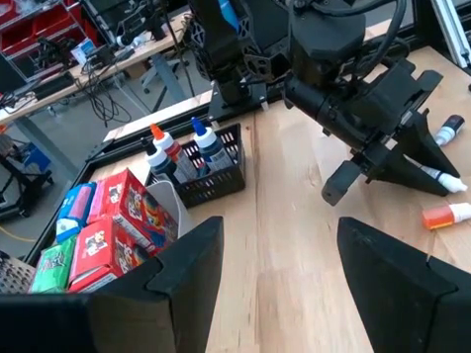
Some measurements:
Along the approach axis only, how far from the fingertips to the black basket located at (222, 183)?
1: 19.9 centimetres
2: 32.4 centimetres
2: 32.4 centimetres
Sideways, where's the black basket compared to the fingertips?
1: 5.6 centimetres left
2: 5.6 centimetres right
1: 5.6 centimetres left
